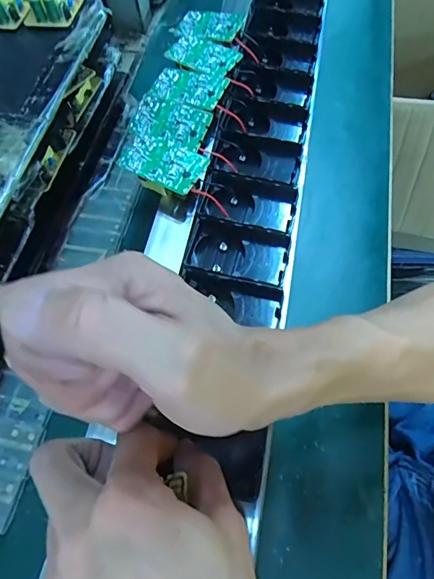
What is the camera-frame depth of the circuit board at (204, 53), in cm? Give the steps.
Edges: (170, 46), (235, 66)
Physical size parallel to the image plane ≈ 6.1 cm
Size in pixels = √((235 - 170)² + (66 - 46)²) = 68 px
Focal length ≈ 430 px
Distance from the camera = focal length × physical size / size in pixels = 430 × 6.1 / 68 = 38.6 cm
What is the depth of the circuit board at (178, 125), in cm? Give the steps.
Edges: (136, 110), (206, 133)
Physical size parallel to the image plane ≈ 5.9 cm
Size in pixels = √((206 - 136)² + (133 - 110)²) = 74 px
Distance from the camera = focal length × physical size / size in pixels = 430 × 5.9 / 74 = 34.3 cm
